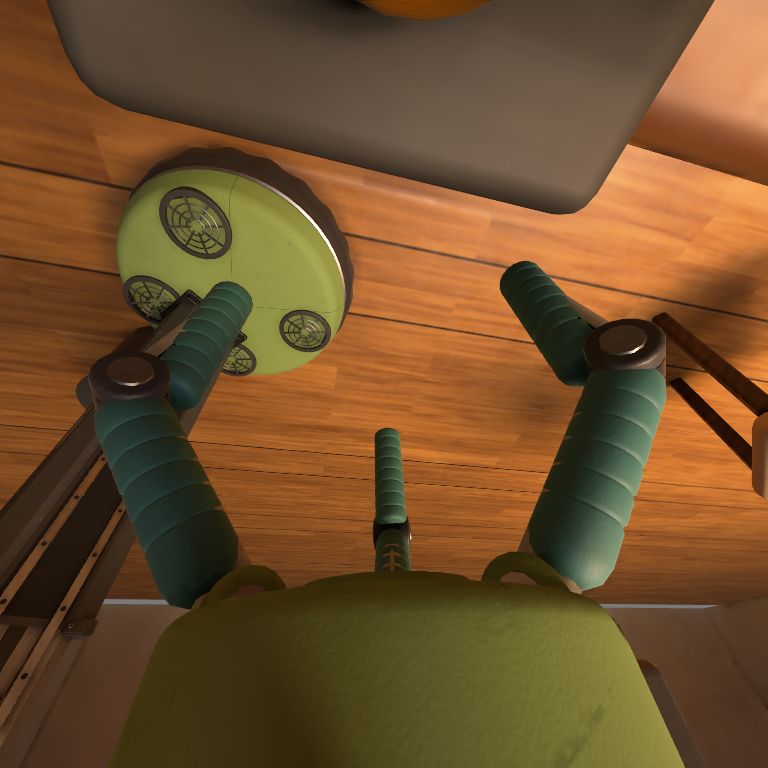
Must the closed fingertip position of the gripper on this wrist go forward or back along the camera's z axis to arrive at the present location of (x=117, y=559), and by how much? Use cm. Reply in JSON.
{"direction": "forward", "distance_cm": 31.5}

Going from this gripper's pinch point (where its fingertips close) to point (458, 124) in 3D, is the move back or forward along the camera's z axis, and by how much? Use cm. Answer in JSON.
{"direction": "back", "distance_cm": 5.9}

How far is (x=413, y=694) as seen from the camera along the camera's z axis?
0.03m

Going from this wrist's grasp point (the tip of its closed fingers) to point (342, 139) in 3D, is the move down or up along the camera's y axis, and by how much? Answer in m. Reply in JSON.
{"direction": "up", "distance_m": 0.044}

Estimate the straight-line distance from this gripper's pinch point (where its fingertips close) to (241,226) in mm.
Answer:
675

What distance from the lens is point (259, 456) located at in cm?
170.2

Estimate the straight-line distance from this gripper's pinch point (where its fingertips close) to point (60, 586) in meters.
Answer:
0.55

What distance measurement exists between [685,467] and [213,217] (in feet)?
8.95

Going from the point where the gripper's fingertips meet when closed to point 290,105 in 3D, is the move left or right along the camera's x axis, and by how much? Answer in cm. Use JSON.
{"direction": "left", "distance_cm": 1.9}

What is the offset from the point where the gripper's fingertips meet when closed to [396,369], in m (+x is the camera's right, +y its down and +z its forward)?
(0.053, -0.046, 1.139)

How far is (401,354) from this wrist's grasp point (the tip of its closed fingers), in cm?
109.0

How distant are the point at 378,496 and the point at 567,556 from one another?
99mm

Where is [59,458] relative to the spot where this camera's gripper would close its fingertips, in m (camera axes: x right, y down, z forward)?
(-0.466, 0.121, 0.313)

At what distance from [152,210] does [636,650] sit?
8029 millimetres

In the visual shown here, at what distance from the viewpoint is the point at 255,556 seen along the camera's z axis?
2925mm

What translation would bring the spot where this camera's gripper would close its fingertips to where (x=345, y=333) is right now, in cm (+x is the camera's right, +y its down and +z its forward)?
(-14.0, -17.3, 100.5)

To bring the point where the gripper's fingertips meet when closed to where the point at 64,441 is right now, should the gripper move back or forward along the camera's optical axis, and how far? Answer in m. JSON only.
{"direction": "forward", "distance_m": 0.339}

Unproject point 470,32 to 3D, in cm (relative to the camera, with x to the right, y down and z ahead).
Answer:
(1.7, -6.9, 6.1)

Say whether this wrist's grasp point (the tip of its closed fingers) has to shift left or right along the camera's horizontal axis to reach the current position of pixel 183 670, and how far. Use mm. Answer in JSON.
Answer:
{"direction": "left", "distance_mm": 21}

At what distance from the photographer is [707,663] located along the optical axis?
5180mm
